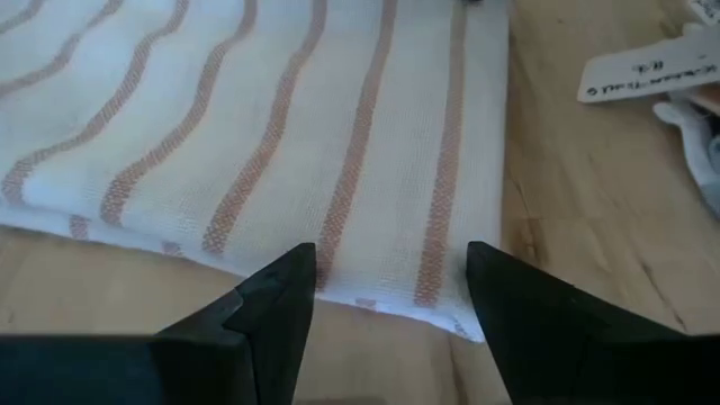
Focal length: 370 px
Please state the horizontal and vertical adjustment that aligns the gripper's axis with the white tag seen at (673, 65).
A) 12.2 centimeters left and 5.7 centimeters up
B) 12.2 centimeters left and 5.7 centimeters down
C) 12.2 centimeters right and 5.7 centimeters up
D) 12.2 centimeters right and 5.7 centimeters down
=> C
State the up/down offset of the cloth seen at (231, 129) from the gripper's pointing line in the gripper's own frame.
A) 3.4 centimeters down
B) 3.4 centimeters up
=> B
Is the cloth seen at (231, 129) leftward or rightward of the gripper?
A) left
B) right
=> A
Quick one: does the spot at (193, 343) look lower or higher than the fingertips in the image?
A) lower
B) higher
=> A
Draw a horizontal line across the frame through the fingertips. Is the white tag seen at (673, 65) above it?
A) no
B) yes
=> B
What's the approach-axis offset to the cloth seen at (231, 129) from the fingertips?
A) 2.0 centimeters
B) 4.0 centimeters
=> B
